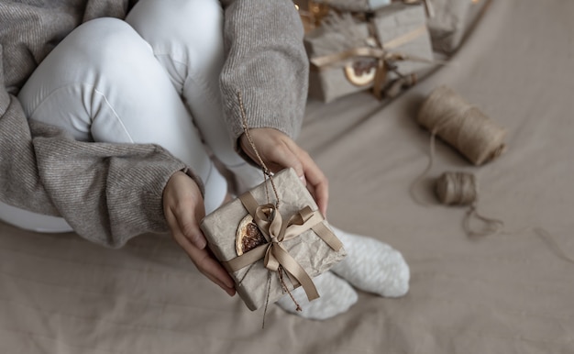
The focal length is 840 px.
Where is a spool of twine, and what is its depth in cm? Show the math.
Location: (462, 126)
Endpoints: (425, 100), (501, 153)
Size in the image = √((501 − 425)² + (153 − 100)²) = 93 px
Real size ≈ 13.0 cm
Depth = focal length × real size / size in the image = 840 × 13.0 / 93 = 117.4 cm
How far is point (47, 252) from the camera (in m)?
1.069
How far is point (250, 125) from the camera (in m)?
0.868
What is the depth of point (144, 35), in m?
0.931
